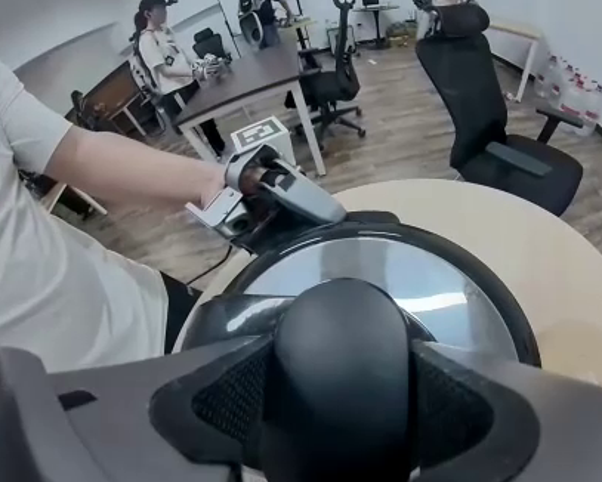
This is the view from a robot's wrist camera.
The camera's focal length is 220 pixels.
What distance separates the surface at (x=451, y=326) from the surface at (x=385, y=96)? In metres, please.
2.652 metres
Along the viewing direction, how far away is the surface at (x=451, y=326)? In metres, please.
0.102 metres
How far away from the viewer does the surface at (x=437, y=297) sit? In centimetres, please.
10.8 centimetres
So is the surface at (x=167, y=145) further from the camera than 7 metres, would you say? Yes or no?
no
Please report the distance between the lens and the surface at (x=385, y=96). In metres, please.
2.033 metres
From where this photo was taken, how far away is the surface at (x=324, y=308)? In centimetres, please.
9.0 centimetres
